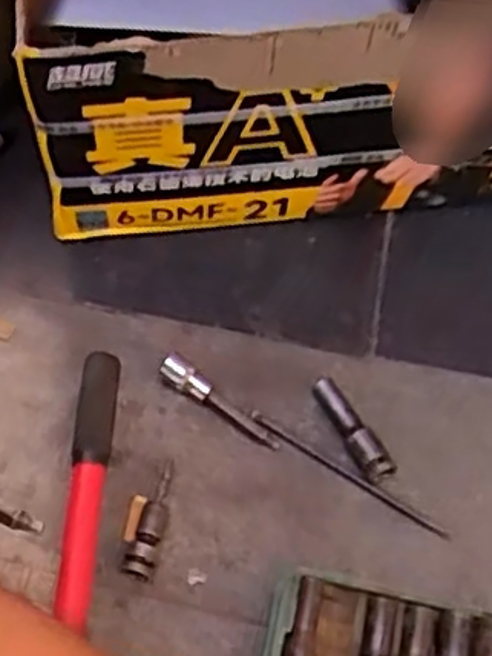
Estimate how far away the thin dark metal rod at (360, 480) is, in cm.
63.9
